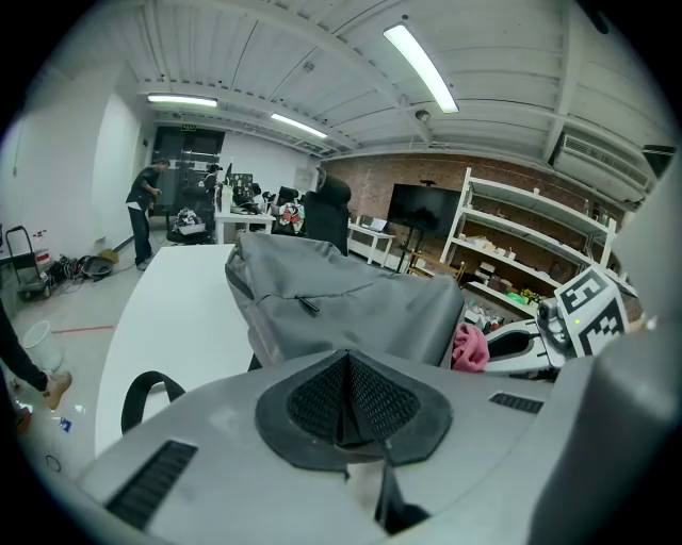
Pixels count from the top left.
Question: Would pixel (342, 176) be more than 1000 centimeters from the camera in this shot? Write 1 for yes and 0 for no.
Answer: 0

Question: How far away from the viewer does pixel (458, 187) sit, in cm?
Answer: 224.3 centimeters

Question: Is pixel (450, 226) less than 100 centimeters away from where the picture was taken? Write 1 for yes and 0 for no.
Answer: 0

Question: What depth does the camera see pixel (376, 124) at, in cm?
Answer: 248.9 centimeters

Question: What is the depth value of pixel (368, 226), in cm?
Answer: 337.2 centimeters

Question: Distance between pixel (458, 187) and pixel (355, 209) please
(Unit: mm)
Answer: 2368 millimeters

